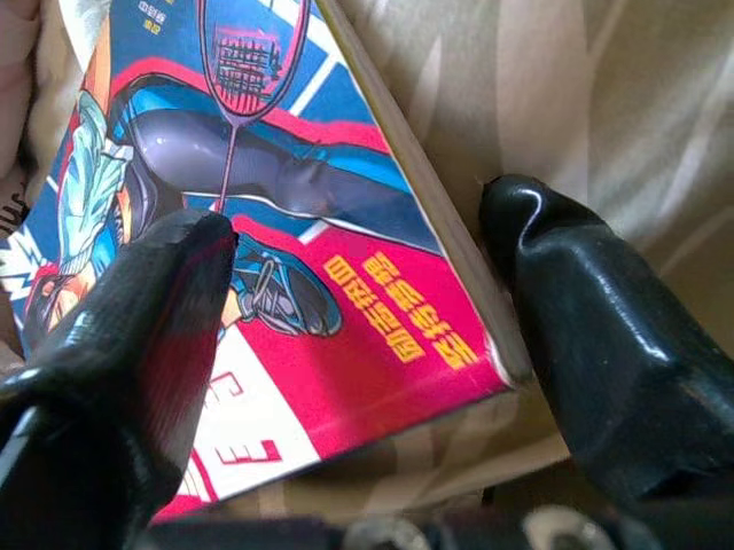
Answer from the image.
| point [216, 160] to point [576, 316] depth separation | 60 mm |
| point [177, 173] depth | 136 mm |
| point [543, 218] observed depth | 77 mm |
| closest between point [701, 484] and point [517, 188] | Point [701, 484] |
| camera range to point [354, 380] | 102 mm |
